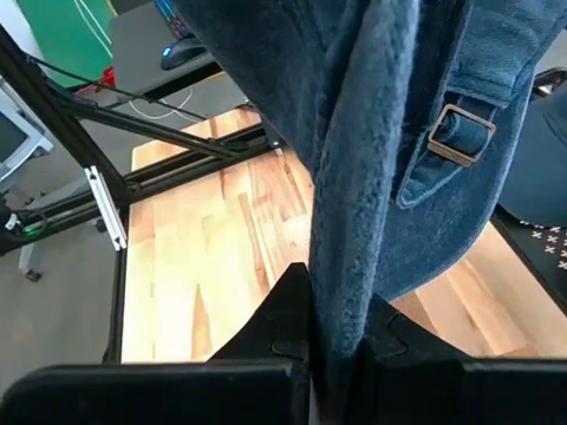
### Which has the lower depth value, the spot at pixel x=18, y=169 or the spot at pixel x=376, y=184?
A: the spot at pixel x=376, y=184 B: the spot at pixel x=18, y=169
A

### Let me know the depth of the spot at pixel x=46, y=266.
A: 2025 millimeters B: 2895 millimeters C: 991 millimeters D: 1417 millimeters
A

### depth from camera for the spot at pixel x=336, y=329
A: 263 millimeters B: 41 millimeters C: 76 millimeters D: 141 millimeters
C

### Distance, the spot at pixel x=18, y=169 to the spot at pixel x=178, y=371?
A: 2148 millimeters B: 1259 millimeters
A

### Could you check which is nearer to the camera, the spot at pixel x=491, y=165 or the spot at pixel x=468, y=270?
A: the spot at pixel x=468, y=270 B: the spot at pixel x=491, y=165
B

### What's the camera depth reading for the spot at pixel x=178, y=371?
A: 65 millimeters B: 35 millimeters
B

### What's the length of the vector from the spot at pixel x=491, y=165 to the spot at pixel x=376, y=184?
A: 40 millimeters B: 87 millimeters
B

